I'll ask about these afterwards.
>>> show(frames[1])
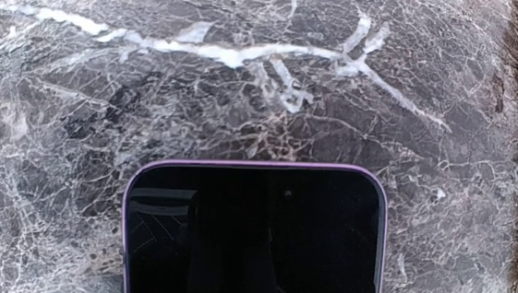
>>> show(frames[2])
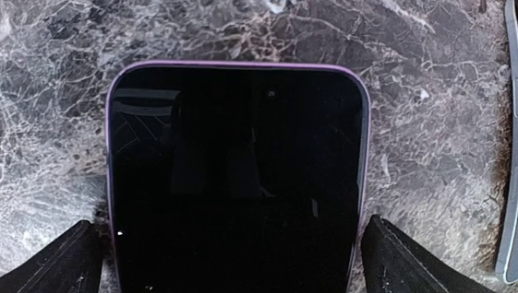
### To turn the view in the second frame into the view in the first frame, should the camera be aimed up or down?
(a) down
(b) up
b

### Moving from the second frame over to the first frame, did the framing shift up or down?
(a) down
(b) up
b

